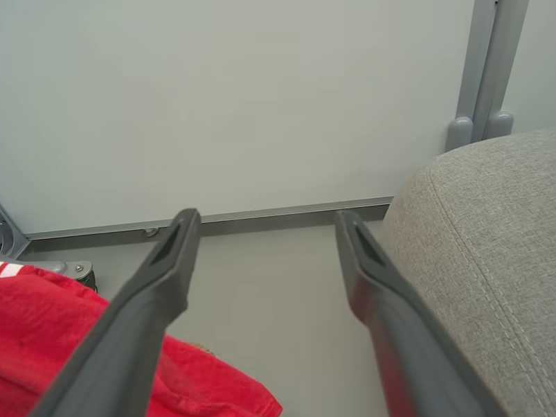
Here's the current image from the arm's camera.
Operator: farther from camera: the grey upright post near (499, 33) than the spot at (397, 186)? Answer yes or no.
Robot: No.
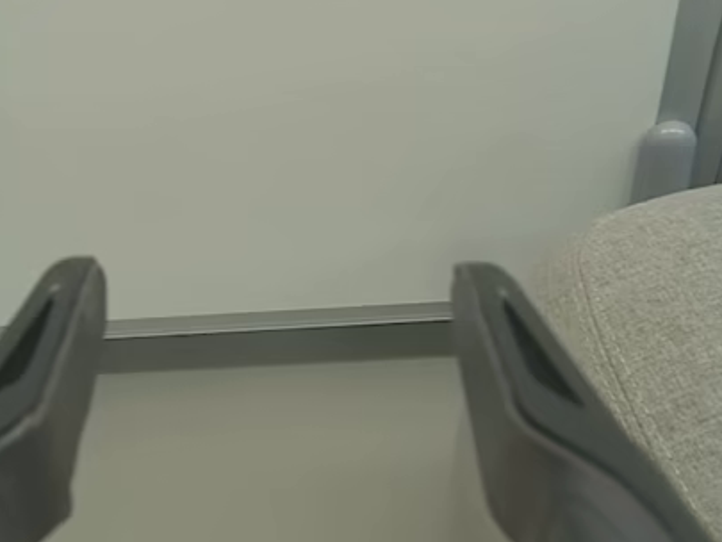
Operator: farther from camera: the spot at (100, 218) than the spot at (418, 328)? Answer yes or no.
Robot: No.
